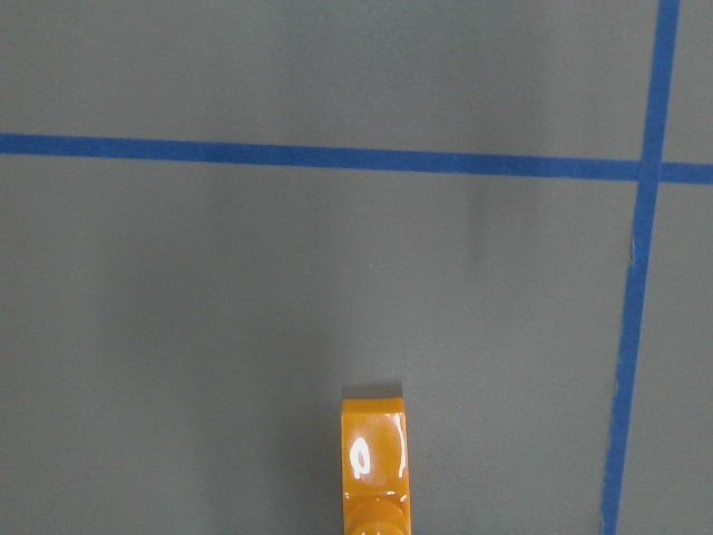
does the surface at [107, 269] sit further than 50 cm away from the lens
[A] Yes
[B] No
B
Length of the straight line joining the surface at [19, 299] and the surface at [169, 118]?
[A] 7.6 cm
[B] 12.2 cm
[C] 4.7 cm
B
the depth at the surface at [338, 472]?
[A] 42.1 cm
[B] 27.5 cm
B
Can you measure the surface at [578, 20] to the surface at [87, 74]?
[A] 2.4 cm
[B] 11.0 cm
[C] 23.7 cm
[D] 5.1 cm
C
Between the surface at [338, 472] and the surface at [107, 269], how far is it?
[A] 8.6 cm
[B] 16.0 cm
B
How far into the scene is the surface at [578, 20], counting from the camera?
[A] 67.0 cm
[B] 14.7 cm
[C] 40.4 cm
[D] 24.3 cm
D
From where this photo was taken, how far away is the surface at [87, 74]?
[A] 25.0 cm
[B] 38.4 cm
A
